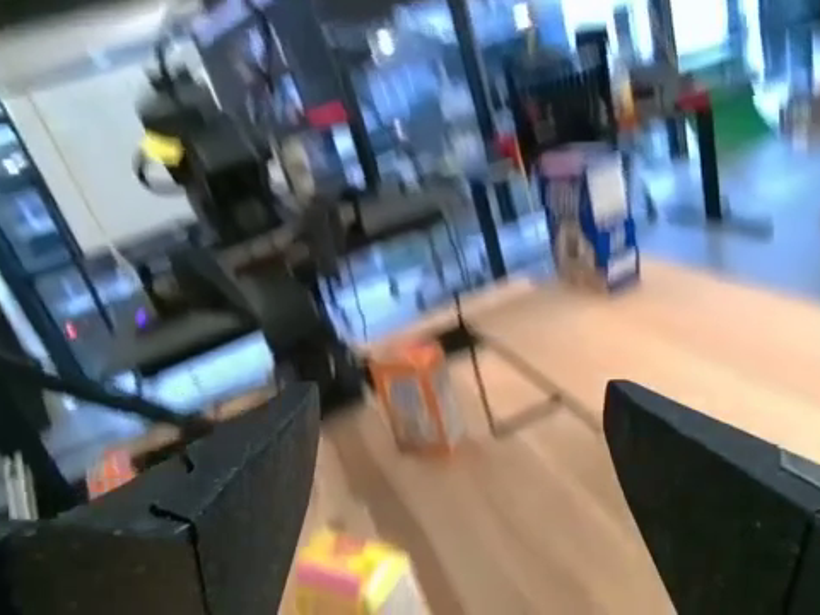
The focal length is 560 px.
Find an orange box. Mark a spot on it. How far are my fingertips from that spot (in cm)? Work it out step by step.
Where the fingertips would meet: pixel (468, 402), depth: about 10.9 cm
Orange box: pixel (410, 376), depth: about 57.3 cm
Forward = object depth - fingertip depth = 57.3 - 10.9 = 46.4 cm
Right of the fingertips: about -1.5 cm
Down from the fingertips: about 5.2 cm
Total distance = sqrt(forward^2 + right^2 + down^2) = sqrt(46.4^2 + (-1.5)^2 + 5.2^2) = 46.7 cm
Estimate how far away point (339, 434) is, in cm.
70.4
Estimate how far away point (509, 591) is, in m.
0.43
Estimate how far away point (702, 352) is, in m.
0.38
